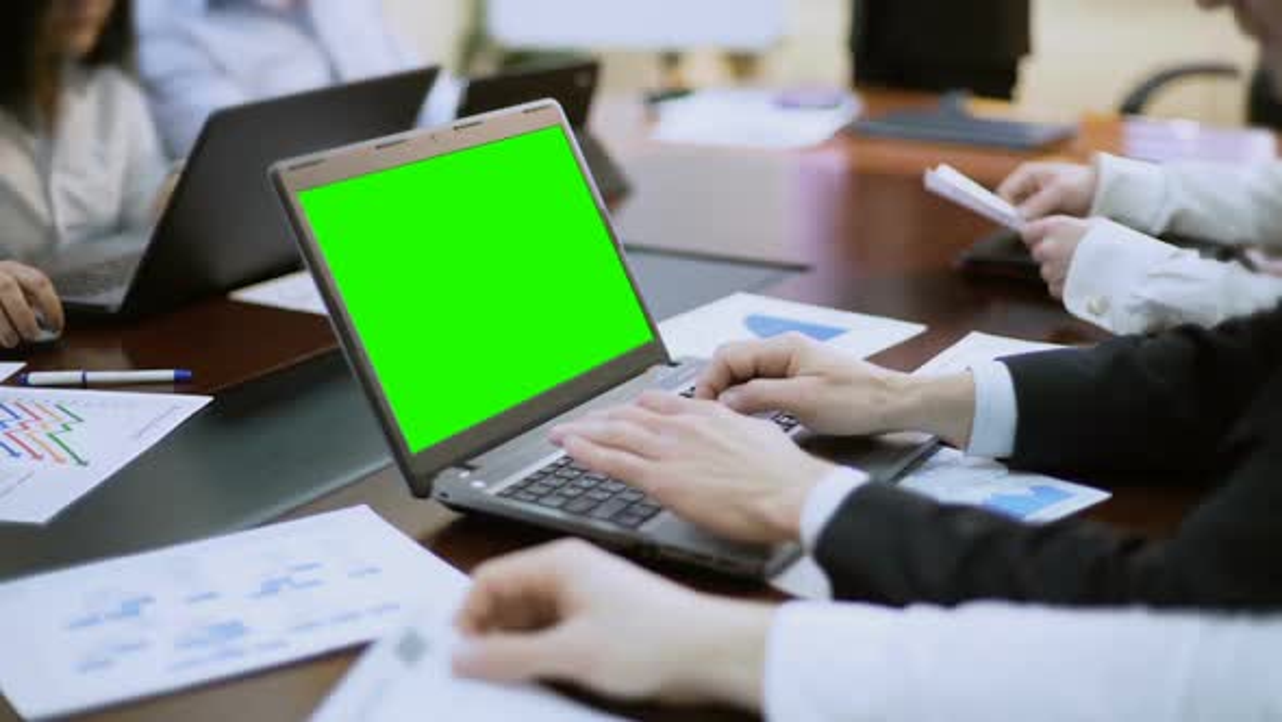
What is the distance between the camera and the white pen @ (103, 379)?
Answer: 1745 millimetres
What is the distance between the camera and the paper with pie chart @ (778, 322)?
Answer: 1861 millimetres
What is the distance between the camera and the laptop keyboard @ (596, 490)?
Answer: 1429 millimetres
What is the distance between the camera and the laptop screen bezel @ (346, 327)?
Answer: 1400 millimetres
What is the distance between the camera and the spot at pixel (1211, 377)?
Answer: 1509 millimetres
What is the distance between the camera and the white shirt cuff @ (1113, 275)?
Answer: 1791 millimetres
